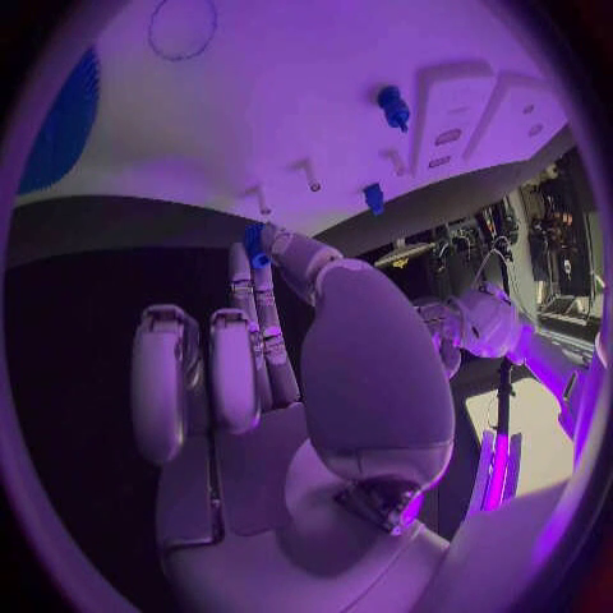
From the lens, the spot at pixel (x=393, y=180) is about 16.2 cm away.
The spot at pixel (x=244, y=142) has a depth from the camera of 8.1 cm.
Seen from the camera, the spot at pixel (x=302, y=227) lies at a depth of 23.8 cm.
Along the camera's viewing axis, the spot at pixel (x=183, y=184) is 8.9 cm out.
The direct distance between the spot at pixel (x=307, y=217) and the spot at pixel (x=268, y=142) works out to 12.7 cm.
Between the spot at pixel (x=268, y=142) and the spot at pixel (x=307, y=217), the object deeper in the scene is the spot at pixel (x=307, y=217).
